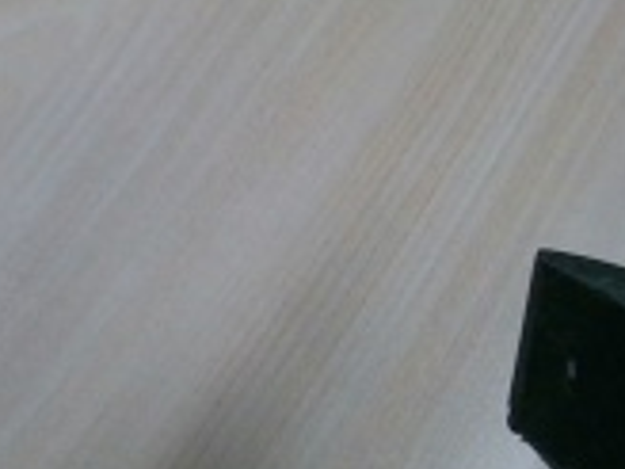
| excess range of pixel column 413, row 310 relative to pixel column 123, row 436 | 1.0 inches |
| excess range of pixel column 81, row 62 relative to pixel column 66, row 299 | 1.0 inches |
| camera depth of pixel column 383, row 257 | 6.9 inches |
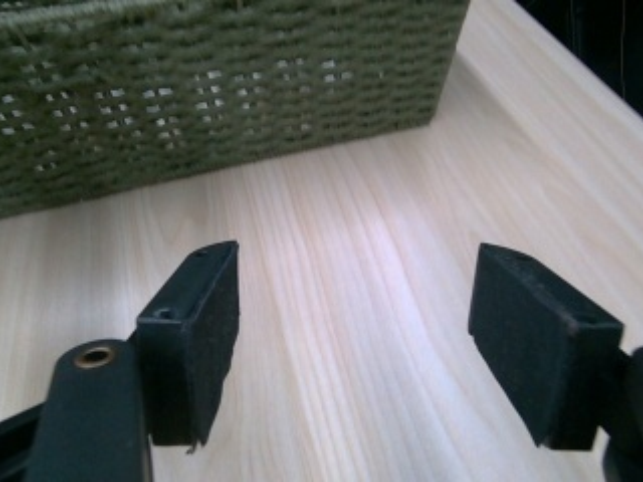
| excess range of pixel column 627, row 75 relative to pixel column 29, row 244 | 33.7 inches |
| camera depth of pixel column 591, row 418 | 2.8 inches |
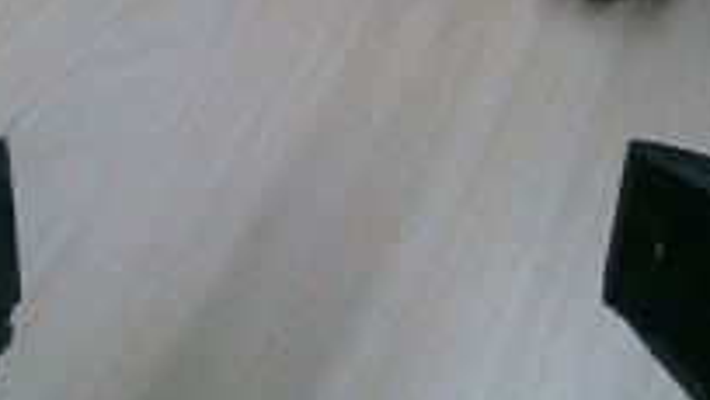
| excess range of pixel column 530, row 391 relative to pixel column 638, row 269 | 4.7 inches |
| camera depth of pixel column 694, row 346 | 3.6 inches |
